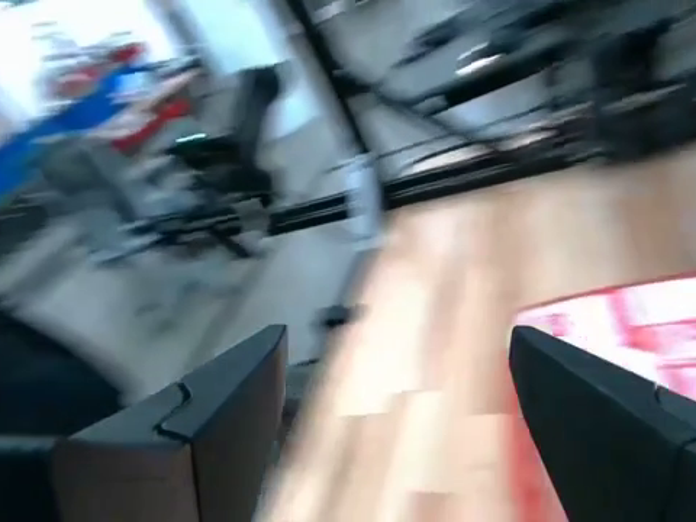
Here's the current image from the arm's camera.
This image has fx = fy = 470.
What distance is there between the surface at (83,144) and the surface at (631,419)? I need it in inches. A rough figure will do. Return JSON. Answer: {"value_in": 114}
What is the true 3D distance from the surface at (638,438) to the surface at (73,177)? I need it in inches. A rough figure will do. Return JSON. Answer: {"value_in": 116}
Compute the norm of the vector from the surface at (380,312) to the surface at (670,180). I need it in inches. A rough figure will do. Return JSON. Answer: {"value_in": 15}
The surface at (380,312) and the surface at (83,144): which one is nearer to the camera? Return JSON. Answer: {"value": "surface at (380,312)"}
